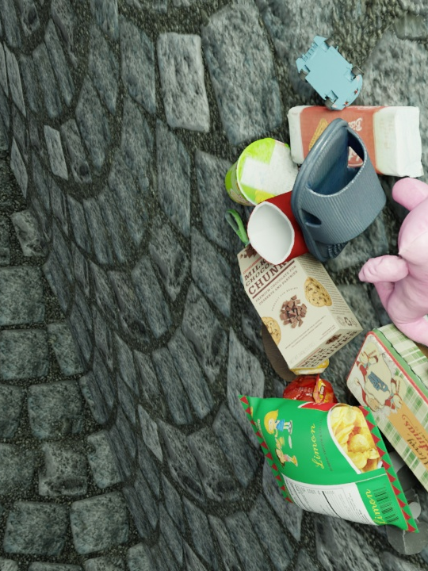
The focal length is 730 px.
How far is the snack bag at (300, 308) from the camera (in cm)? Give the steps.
Edge pixels: (249, 245), (318, 366)
True size ≈ 19.9 cm
Size in pixels = √((318 − 249)² + (366 − 245)²) = 139 px
Distance = focal length × true size / size in pixels = 730 × 19.9 / 139 = 104.5 cm
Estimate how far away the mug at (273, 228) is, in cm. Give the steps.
Edge pixels: (265, 200), (283, 263)
True size ≈ 8.7 cm
Size in pixels = √((283 − 265)² + (263 − 200)²) = 66 px
Distance = focal length × true size / size in pixels = 730 × 8.7 / 66 = 96.2 cm
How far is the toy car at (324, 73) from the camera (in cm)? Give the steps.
Edge pixels: (306, 52), (354, 100)
True size ≈ 8.2 cm
Size in pixels = √((354 − 306)² + (100 − 52)²) = 68 px
Distance = focal length × true size / size in pixels = 730 × 8.2 / 68 = 88.0 cm
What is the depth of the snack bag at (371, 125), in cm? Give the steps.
Edge pixels: (290, 139), (421, 142)
True size ≈ 16.0 cm
Size in pixels = √((421 − 290)² + (142 − 139)²) = 131 px
Distance = focal length × true size / size in pixels = 730 × 16.0 / 131 = 89.2 cm
